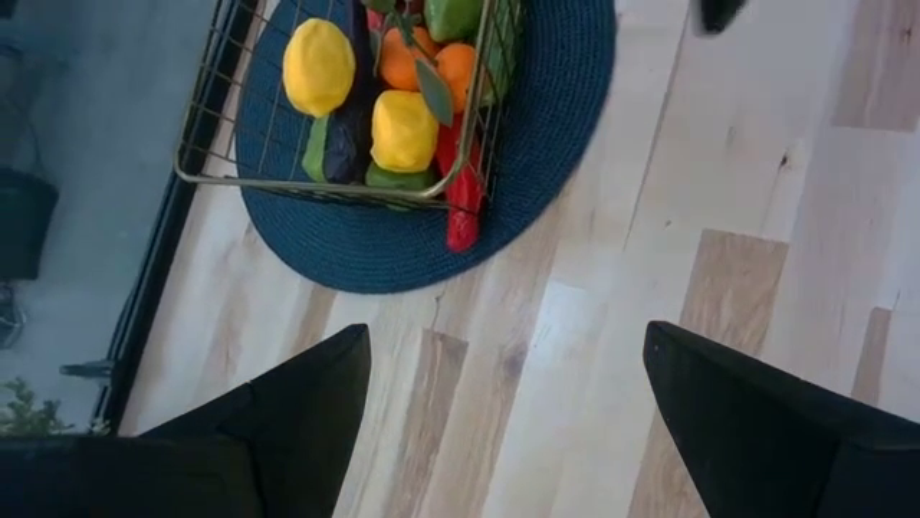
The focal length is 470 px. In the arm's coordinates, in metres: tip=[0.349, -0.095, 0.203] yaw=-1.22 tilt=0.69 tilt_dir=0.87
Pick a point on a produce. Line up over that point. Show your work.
Produce: at (318, 65)
Where the gripper would land: (607, 364)
Offset right in the picture ≈ -0.167 m
Offset up in the picture ≈ 0.203 m
Picture right, in the arm's axes = (cos(yaw), sin(yaw)) = (cos(-1.22), sin(-1.22)) = (0.344, -0.939)
Picture up, in the arm's axes = (-sin(yaw), cos(yaw)) = (0.939, 0.344)
Move = offset right × picture right + offset up × picture up = -0.167 × (0.344, -0.939) + 0.203 × (0.939, 0.344) = (0.133, 0.227) m
Target = tip + move = (0.349, -0.095) + (0.133, 0.227) = (0.482, 0.132) m
Distance to move = √(0.133² + 0.227²) = 0.263 m
Lined up before moving (within 0.02 m)? 0.263 ≥ 0.02, so no
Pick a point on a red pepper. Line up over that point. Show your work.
Red pepper: at (465, 189)
Where the gripper would land: (607, 364)
Offset right in the picture ≈ -0.084 m
Offset up in the picture ≈ 0.120 m
Picture right, in the arm's axes = (cos(yaw), sin(yaw)) = (cos(-1.22), sin(-1.22)) = (0.344, -0.939)
Picture up, in the arm's axes = (-sin(yaw), cos(yaw)) = (0.939, 0.344)
Move = offset right × picture right + offset up × picture up = -0.084 × (0.344, -0.939) + 0.120 × (0.939, 0.344) = (0.084, 0.120) m
Target = tip + move = (0.349, -0.095) + (0.084, 0.120) = (0.433, 0.025) m
Distance to move = √(0.084² + 0.120²) = 0.146 m
Lined up before moving (within 0.02 m)? 0.146 ≥ 0.02, so no
